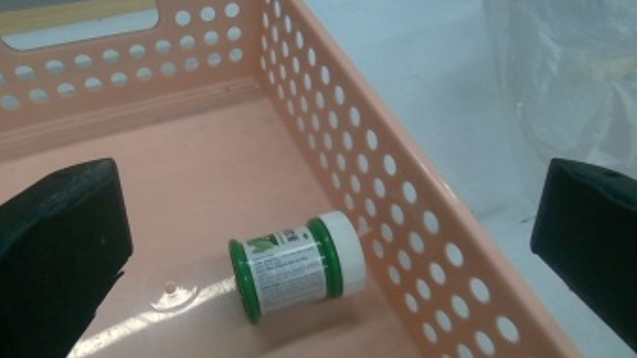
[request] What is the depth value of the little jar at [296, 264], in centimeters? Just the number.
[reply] 17.4
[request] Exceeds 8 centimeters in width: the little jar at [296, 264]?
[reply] No.
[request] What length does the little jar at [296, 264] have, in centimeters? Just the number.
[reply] 5.6
